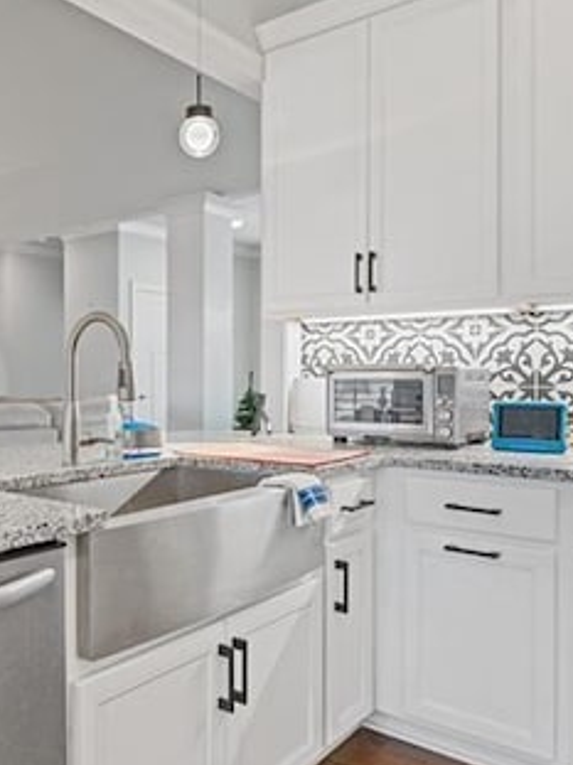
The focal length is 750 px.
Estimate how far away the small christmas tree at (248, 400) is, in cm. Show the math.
Edges: (254, 371), (237, 430)
True size: about 39.6 cm
Apparent size = sqrt((254 - 237)^2 + (430 - 371)^2) = 61 px
Distance from the camera = focal length * true size / apparent size = 750 * 39.6 / 61 = 486.9 cm
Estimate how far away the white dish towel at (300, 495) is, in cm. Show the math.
Edges: (259, 486), (327, 486)
True size: about 17.5 cm
Apparent size = 327 - 259 = 68 px
Distance from the camera = focal length * true size / apparent size = 750 * 17.5 / 68 = 193.0 cm
